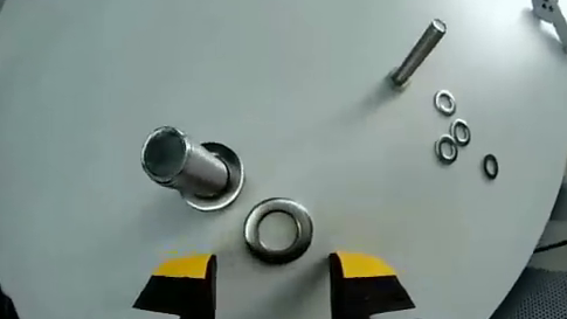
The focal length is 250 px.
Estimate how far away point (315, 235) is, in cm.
12.5
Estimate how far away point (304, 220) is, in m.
0.127
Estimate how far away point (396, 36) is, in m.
0.156
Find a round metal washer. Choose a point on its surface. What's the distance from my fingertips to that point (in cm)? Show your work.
Where the fingertips would meet: pixel (264, 241), depth ≈ 12.4 cm
Round metal washer: pixel (295, 210), depth ≈ 12.8 cm
Forward = object depth − fingertip depth = 12.8 − 12.4 = 0.4 cm
Right of the fingertips ≈ 1.6 cm
Down from the fingertips ≈ -1.6 cm
Total distance = √(forward² + right² + down²) = √(0.4² + 1.6² + (-1.6)²) = 2.3 cm
